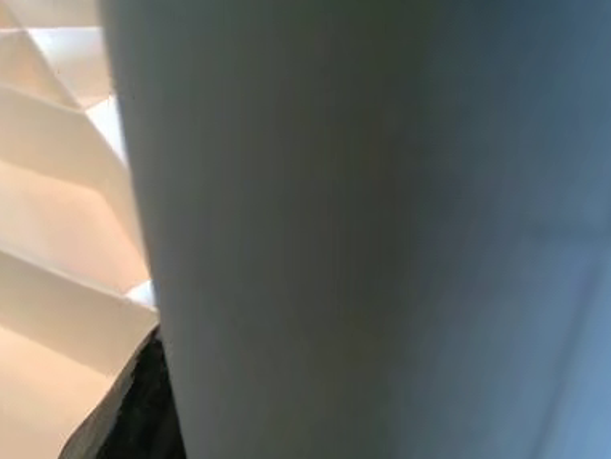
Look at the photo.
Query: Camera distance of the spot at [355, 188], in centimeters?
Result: The camera is 4.7 centimeters from the spot at [355, 188].
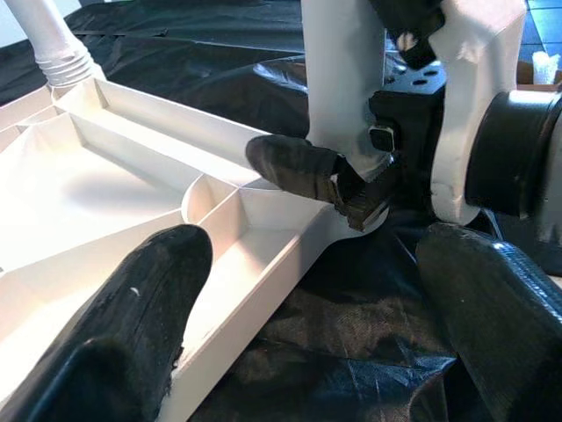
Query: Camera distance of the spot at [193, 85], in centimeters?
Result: The camera is 33.7 centimeters from the spot at [193, 85].
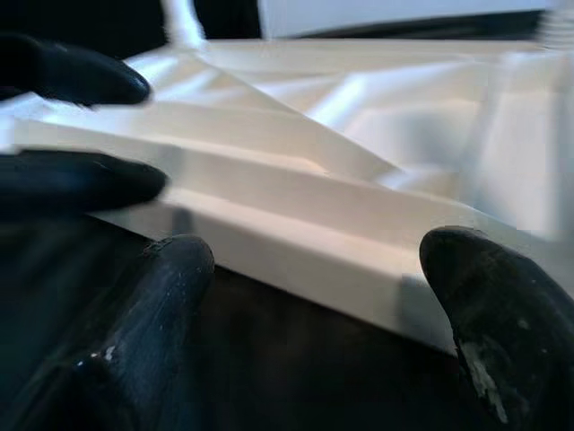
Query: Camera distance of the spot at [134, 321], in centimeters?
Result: The camera is 6.2 centimeters from the spot at [134, 321].
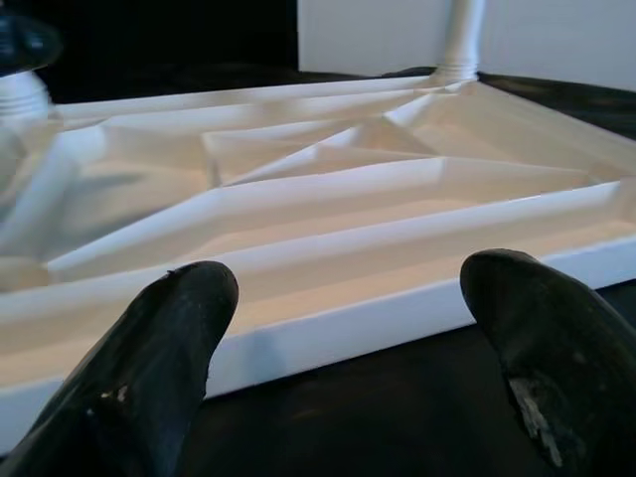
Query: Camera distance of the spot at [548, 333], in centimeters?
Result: The camera is 7.0 centimeters from the spot at [548, 333].
